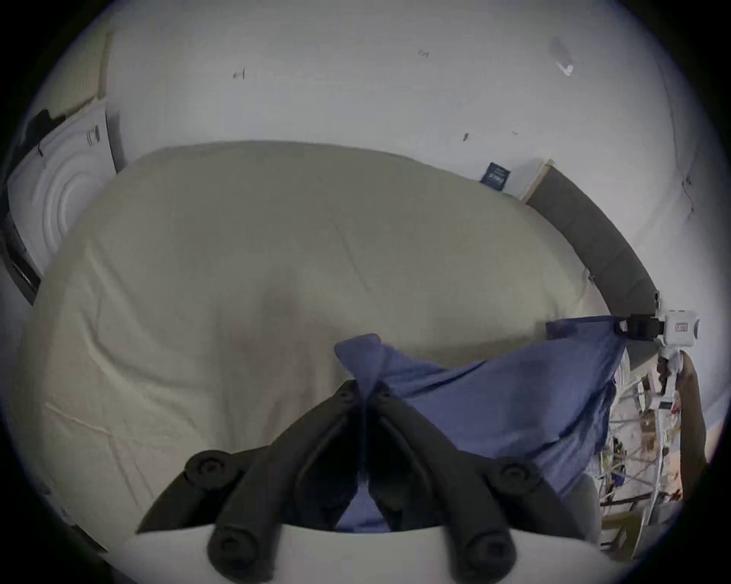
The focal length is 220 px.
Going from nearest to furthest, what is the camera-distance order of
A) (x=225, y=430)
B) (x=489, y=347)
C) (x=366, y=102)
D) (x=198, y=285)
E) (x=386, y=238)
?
1. (x=225, y=430)
2. (x=198, y=285)
3. (x=489, y=347)
4. (x=386, y=238)
5. (x=366, y=102)

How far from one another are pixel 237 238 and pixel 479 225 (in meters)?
0.607

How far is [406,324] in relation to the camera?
293 millimetres

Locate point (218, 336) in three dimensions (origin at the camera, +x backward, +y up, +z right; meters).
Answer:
(-0.214, -0.052, -0.175)

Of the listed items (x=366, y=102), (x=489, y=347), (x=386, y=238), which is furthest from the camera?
(x=366, y=102)

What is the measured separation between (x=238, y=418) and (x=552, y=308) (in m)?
0.682

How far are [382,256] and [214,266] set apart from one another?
26.7cm

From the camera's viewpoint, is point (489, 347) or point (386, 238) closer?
point (489, 347)

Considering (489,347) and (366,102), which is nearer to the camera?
(489,347)

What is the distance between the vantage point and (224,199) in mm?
353

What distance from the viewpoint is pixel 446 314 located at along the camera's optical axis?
323mm

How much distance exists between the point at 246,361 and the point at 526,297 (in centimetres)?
55.5

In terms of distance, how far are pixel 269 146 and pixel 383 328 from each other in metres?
0.715

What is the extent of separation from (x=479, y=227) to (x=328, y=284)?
19.31 inches

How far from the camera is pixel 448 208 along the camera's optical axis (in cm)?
56.1

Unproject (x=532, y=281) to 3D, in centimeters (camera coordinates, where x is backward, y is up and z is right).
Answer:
(-46.8, 2.9, 44.6)

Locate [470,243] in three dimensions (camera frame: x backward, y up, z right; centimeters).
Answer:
(-47.5, 12.0, 25.1)

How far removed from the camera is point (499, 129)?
0.725m

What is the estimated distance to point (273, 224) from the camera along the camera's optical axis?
342 millimetres

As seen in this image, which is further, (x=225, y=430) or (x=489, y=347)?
(x=489, y=347)

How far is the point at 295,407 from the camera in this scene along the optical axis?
199 mm

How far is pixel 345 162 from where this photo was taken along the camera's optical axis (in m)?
0.591

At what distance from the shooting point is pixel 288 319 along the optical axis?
253mm
